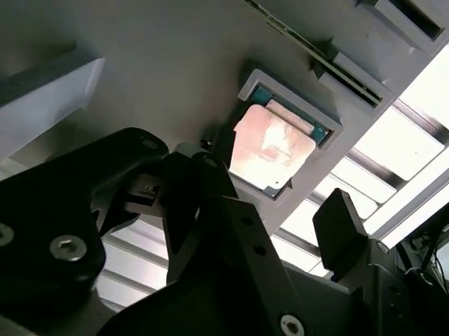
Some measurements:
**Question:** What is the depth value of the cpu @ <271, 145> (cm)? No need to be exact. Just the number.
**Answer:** 18

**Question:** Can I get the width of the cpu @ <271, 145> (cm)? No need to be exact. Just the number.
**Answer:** 4

